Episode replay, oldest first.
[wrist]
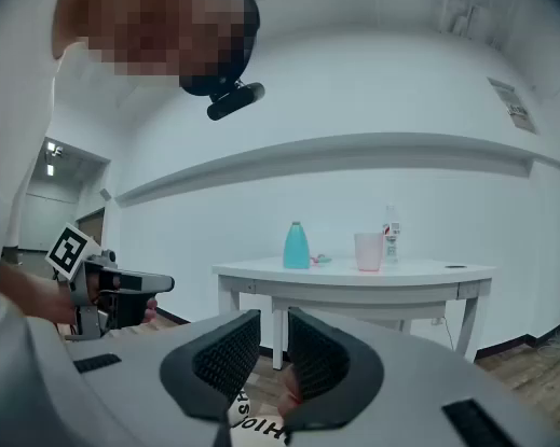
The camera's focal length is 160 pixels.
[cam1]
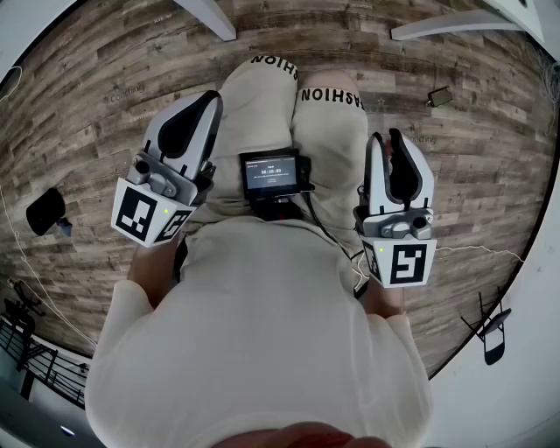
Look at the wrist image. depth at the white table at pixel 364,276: 326 mm
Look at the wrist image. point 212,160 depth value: 1203 mm
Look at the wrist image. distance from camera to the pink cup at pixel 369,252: 380 mm
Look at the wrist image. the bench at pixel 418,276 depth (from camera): 290 mm
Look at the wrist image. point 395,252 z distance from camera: 606 mm
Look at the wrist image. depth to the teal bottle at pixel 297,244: 456 mm
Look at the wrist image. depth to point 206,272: 1245 mm
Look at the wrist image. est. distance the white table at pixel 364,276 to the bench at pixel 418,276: 124 mm
